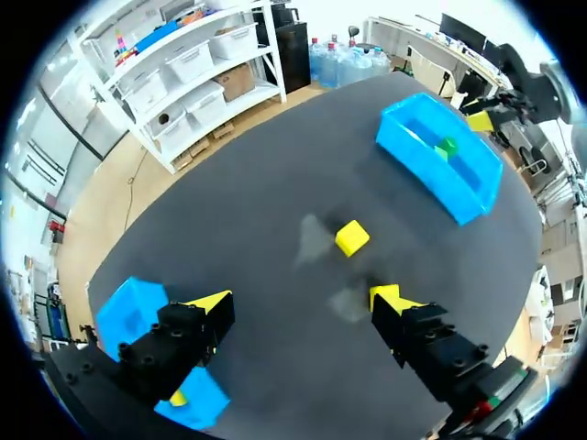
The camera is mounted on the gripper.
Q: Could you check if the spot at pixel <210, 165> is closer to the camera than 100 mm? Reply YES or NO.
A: NO
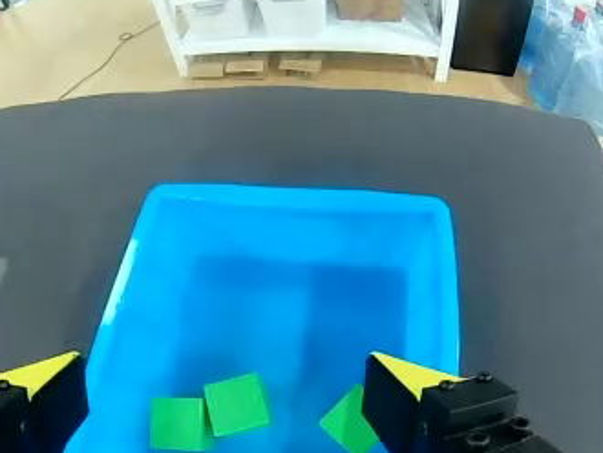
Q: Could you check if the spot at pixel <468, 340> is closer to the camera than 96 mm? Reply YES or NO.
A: NO
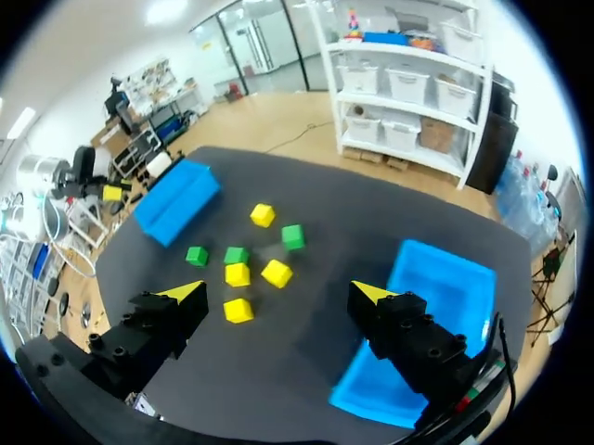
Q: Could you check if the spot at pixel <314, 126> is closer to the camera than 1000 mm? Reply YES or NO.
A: NO
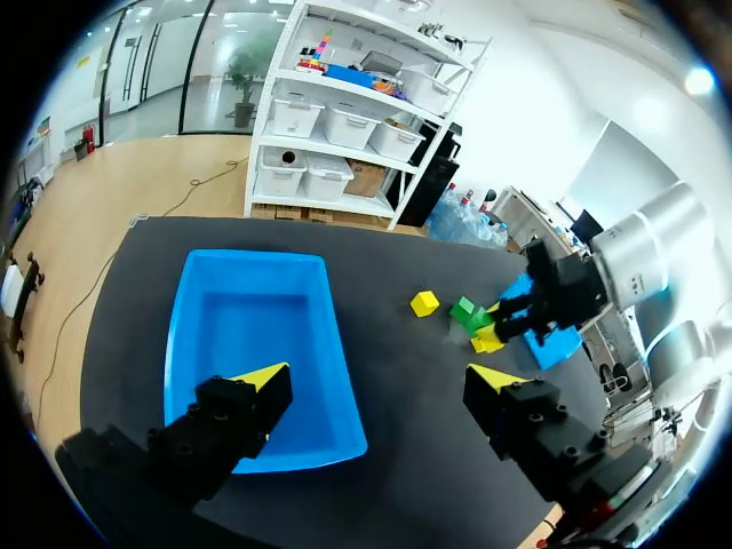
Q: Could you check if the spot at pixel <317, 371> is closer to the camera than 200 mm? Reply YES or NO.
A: NO
